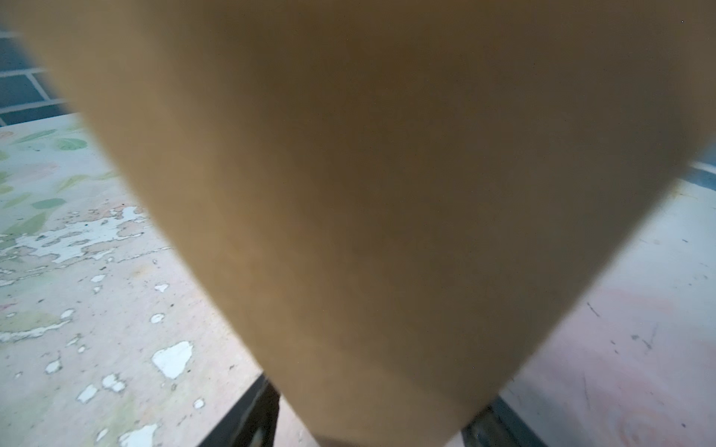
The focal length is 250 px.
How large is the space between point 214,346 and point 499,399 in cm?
14.2

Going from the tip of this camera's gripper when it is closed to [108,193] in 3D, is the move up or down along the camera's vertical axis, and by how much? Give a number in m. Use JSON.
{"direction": "up", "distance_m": 0.085}

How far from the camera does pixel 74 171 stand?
0.272 metres

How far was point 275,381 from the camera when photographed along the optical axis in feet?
0.246

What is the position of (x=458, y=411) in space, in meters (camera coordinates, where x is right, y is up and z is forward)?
(0.029, -0.049, 0.074)

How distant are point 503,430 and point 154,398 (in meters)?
0.154

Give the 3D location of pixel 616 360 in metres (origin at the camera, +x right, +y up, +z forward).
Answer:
(0.141, -0.066, 0.138)

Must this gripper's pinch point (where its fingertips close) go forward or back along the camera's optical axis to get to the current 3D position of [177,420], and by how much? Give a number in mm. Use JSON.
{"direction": "forward", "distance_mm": 23}

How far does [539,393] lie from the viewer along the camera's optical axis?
0.416 ft

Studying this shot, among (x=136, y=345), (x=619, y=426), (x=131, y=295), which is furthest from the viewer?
(x=131, y=295)

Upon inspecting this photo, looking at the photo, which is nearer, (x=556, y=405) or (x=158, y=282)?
(x=556, y=405)

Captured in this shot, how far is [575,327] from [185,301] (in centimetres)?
24.3

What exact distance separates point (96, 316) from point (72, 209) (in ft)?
0.455

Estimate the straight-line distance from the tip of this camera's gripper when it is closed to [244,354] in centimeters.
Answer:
8.0

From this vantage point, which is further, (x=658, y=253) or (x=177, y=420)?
(x=658, y=253)

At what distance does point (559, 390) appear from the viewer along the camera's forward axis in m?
0.128

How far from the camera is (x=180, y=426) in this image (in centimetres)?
11.6

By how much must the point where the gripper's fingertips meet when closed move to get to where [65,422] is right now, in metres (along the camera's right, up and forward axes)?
(-0.140, -0.032, 0.023)

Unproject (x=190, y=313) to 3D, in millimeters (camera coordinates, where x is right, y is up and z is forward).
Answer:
(-106, -47, 156)

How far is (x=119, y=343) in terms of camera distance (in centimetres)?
14.4

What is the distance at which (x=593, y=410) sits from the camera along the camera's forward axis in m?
0.122

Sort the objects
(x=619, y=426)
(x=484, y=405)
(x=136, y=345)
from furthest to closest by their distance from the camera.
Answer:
(x=136, y=345)
(x=619, y=426)
(x=484, y=405)

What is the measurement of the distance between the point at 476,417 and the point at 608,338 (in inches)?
5.14

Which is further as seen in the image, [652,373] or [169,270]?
[169,270]

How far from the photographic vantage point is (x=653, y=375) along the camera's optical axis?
133 mm

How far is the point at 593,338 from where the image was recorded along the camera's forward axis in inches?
5.77

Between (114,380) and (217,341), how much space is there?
5.0 centimetres
